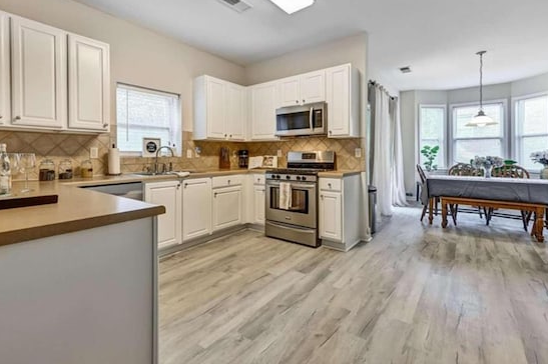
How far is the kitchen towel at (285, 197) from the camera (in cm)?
363.7
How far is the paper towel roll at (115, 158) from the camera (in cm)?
305.9
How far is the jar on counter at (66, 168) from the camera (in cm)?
276.8
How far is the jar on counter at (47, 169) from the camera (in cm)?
262.0
